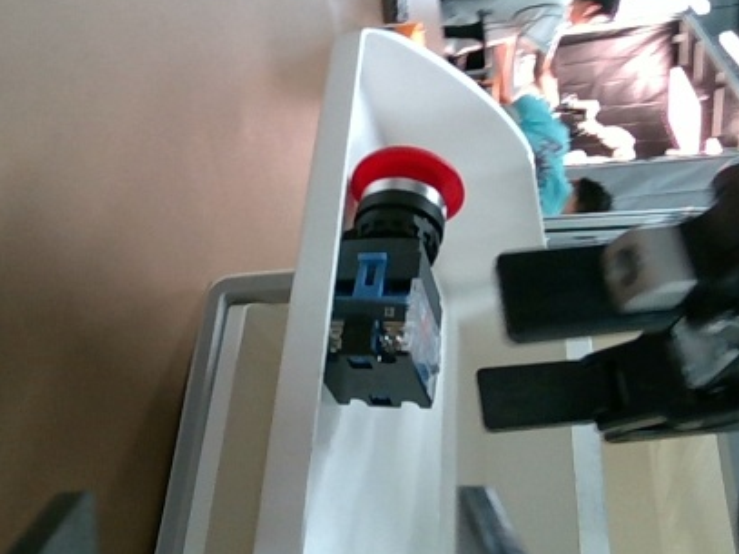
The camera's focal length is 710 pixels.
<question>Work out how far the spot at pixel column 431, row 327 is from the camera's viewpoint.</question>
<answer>25.1cm</answer>
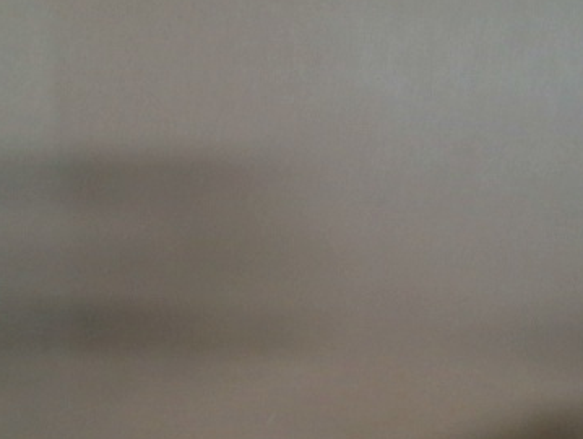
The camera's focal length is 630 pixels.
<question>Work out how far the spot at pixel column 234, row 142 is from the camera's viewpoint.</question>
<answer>37.8cm</answer>
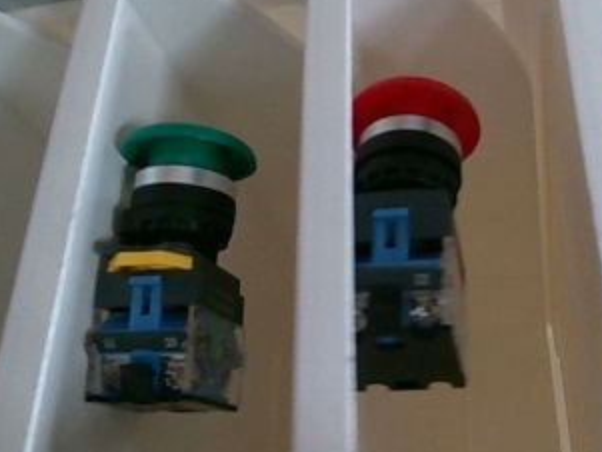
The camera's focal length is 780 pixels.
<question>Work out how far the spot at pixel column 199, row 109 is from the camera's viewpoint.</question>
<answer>26.3cm</answer>
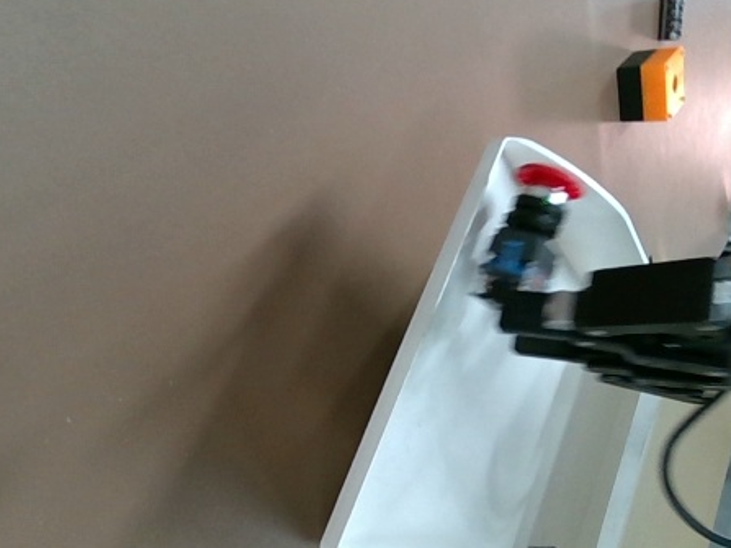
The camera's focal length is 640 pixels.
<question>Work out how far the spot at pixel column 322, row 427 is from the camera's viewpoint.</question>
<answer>50.4cm</answer>
